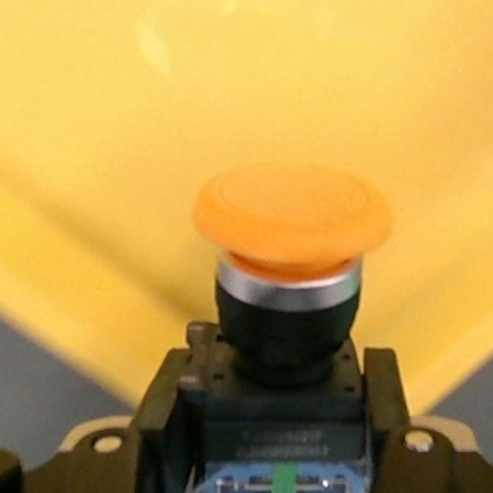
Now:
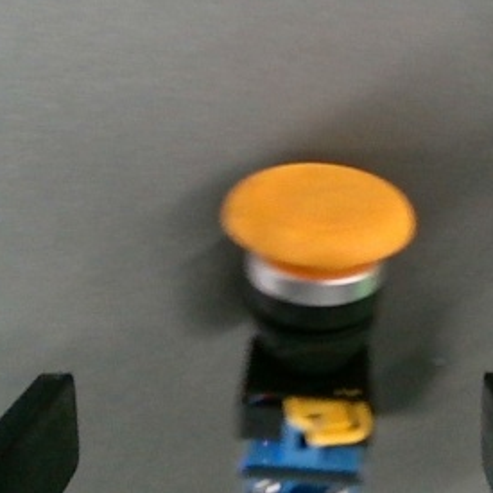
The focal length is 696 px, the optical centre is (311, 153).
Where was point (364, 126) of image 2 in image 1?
out of view
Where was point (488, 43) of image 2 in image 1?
out of view
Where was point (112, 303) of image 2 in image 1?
out of view
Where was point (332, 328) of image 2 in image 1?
moved
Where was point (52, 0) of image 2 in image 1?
out of view
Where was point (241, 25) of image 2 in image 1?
out of view
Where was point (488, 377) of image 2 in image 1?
on the gripper
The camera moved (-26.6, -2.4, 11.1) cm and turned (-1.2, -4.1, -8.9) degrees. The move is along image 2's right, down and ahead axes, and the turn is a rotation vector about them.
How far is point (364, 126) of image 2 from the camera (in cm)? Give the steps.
Match in image 1: out of view, so can't triangulate
Estimated depth ≈ 15.9 cm
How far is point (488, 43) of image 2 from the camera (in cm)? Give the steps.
Match in image 1: out of view, so can't triangulate
Estimated depth ≈ 15.1 cm
